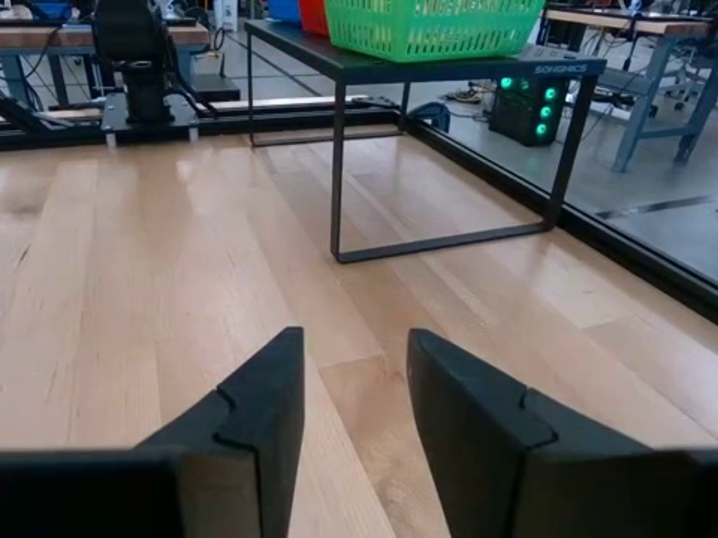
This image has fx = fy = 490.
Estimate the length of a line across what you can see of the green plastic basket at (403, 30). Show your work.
True size ≈ 15.5 cm
Edge pixels: (329, 31), (530, 31)
Size in pixels = 530 - 329 = 201 px
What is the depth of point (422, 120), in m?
0.724
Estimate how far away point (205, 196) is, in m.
0.514
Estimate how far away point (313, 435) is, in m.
0.257
